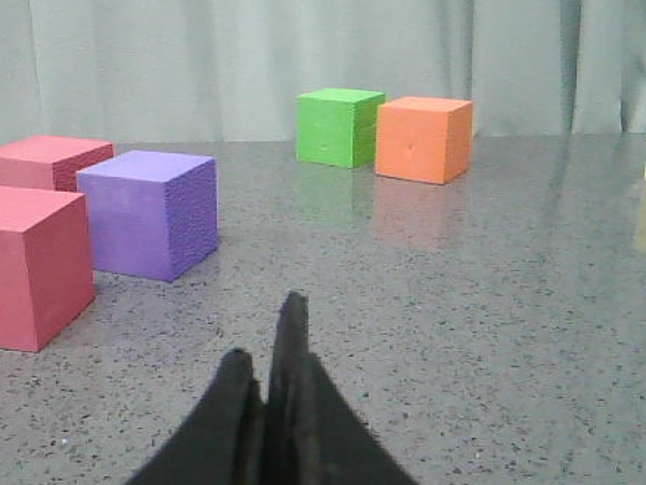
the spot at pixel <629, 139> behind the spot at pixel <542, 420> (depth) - 46.5 cm
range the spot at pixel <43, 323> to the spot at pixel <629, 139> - 62.4 cm
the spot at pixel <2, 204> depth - 34.5 cm
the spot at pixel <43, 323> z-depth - 33.4 cm
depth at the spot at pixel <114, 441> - 27.1 cm
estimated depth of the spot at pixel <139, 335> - 35.0 cm
